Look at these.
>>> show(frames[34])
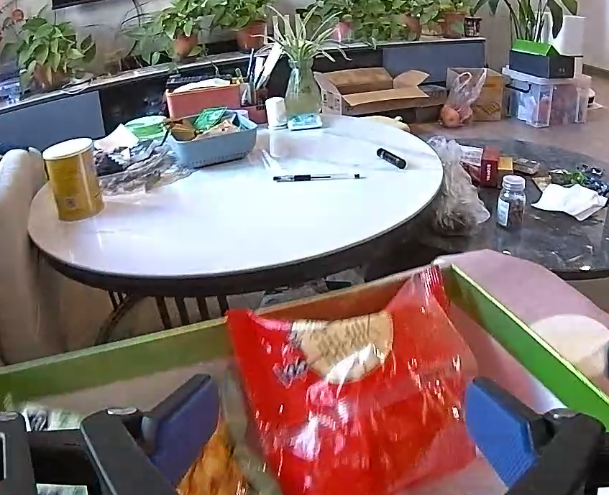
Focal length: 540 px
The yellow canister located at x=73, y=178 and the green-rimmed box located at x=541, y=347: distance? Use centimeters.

75.8 cm.

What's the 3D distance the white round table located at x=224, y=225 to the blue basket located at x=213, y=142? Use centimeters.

26.4 cm.

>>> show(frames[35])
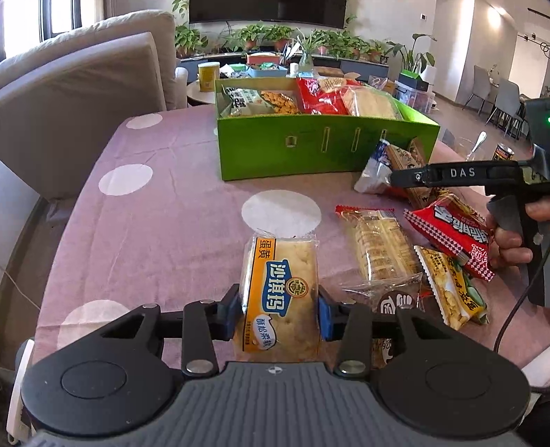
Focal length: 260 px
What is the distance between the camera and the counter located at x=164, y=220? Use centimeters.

21.7 cm.

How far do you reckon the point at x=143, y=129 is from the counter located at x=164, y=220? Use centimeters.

24.7 cm.

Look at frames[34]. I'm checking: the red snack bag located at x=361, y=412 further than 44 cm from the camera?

Nope.

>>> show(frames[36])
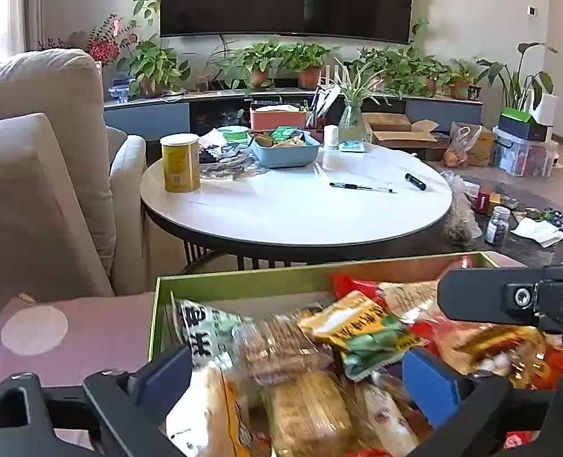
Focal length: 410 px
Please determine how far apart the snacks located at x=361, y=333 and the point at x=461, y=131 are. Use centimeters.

257.2 cm.

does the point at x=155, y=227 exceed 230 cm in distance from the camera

Nope.

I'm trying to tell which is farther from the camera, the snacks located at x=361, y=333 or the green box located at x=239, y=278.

The green box.

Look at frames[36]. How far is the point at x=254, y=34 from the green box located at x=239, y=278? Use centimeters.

230.0 cm.

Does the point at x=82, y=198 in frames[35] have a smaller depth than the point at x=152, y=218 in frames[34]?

Yep.

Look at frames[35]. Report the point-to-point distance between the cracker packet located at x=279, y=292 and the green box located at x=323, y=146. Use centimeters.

18.5 cm.

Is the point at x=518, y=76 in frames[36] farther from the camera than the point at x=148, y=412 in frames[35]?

Yep.

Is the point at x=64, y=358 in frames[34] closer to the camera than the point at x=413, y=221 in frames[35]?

Nope.

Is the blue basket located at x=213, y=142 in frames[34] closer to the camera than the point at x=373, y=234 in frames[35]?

Nope.

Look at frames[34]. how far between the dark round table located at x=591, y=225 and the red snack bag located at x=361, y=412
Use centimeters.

80.4 cm.

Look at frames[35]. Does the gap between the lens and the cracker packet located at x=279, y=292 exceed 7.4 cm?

Yep.

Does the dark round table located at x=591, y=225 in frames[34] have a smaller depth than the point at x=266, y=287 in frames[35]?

Nope.

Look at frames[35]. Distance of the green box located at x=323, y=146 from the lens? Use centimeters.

26.0 cm.

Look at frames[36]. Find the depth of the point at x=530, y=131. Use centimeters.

227.8 cm.

